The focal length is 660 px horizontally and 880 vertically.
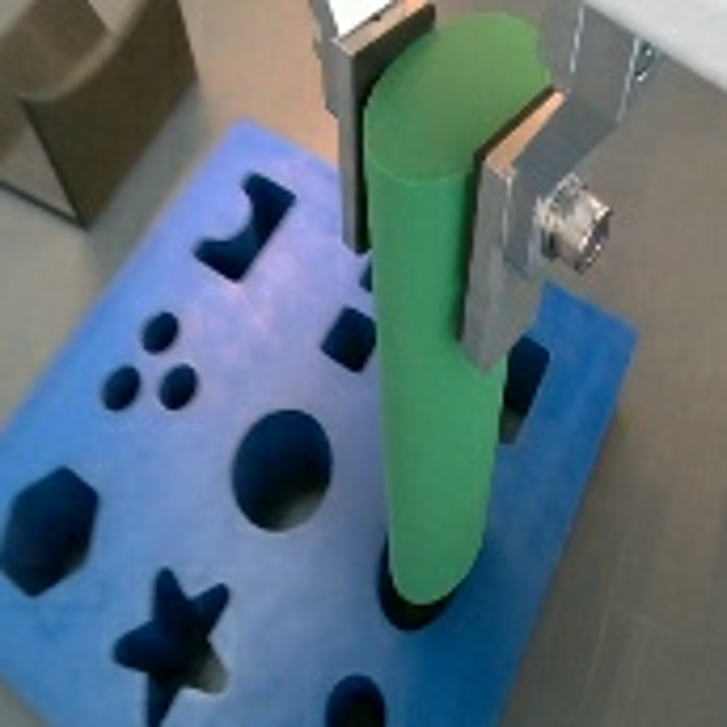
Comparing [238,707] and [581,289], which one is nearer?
[238,707]

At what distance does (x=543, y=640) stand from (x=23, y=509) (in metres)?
0.228

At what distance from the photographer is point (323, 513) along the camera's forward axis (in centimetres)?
26.6

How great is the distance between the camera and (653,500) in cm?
30.7

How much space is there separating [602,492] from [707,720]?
0.086 meters

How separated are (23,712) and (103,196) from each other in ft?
0.752

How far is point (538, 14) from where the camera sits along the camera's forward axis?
1.538 feet

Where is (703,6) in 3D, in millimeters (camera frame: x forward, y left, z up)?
(65, -34, 27)

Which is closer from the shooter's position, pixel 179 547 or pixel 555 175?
pixel 555 175

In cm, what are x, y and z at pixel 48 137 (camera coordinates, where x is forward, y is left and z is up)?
(37.0, 17.1, 9.2)

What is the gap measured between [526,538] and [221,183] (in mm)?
206

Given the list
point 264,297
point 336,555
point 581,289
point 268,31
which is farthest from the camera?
point 268,31

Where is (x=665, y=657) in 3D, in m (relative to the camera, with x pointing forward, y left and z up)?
(0.277, -0.131, -0.096)

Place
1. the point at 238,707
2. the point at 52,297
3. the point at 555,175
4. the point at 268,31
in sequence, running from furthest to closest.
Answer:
the point at 268,31
the point at 52,297
the point at 238,707
the point at 555,175

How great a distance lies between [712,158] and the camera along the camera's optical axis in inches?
15.66

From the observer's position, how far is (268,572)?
25.7cm

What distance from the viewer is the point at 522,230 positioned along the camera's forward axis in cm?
10.9

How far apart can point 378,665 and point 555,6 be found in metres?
0.190

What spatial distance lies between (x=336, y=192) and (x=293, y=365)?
0.081 meters

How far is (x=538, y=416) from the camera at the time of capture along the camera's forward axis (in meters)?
0.276

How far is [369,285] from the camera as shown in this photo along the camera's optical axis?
32.4 centimetres

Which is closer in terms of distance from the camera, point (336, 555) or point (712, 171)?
point (336, 555)

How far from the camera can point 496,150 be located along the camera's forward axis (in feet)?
0.364
